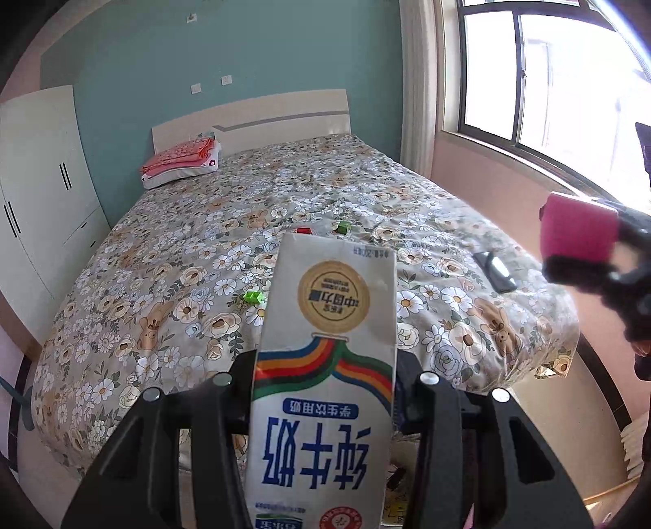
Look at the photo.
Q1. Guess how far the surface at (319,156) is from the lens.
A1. Close to 62.0 in.

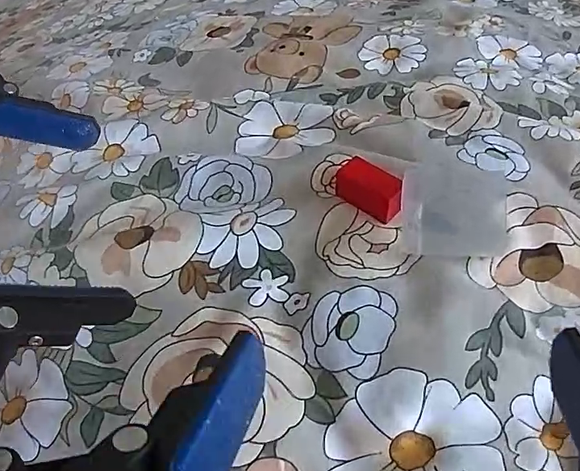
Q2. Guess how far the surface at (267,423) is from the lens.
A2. Close to 8.7 in.

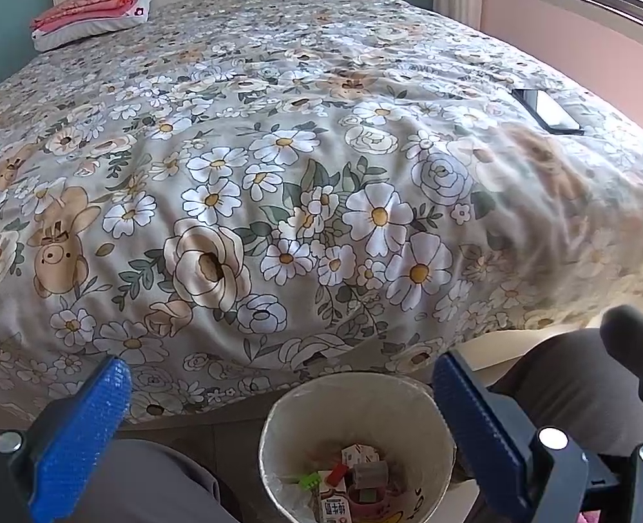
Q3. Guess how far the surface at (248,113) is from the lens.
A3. Close to 21.6 in.

